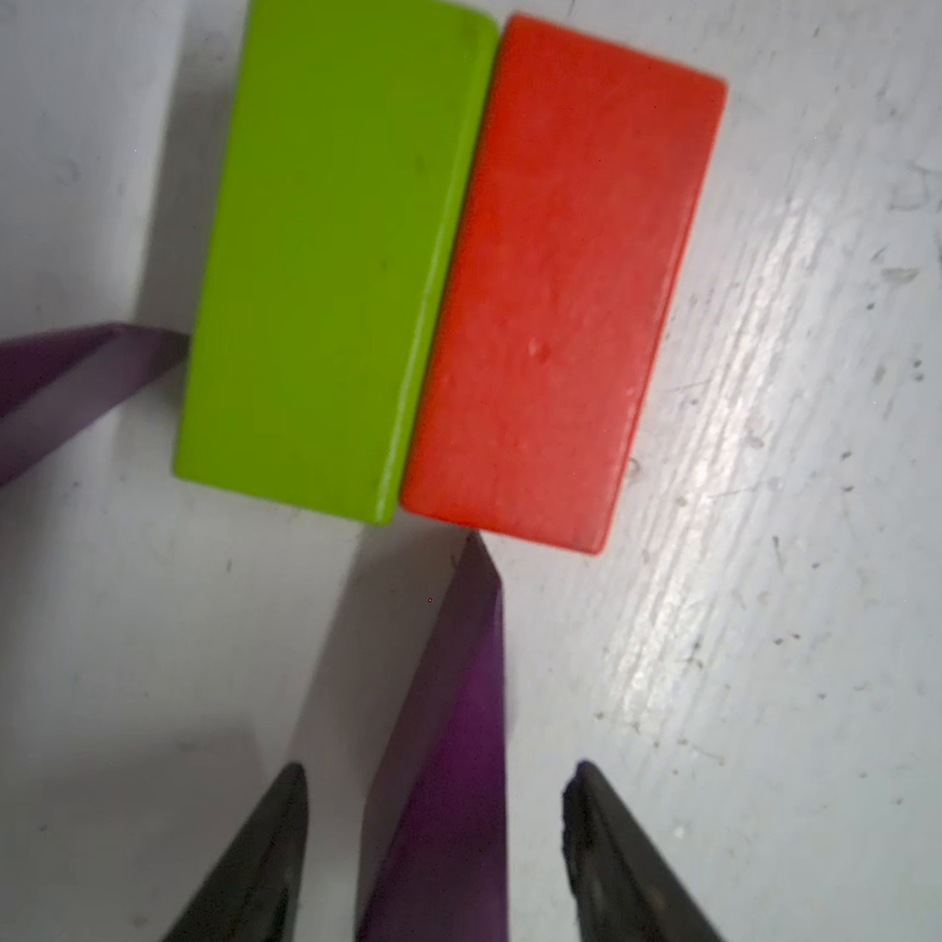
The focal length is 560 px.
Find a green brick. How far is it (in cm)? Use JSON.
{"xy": [365, 64], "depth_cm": 6.7}
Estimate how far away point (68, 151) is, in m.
0.093
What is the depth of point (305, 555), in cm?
10.5
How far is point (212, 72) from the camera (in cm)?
9.2
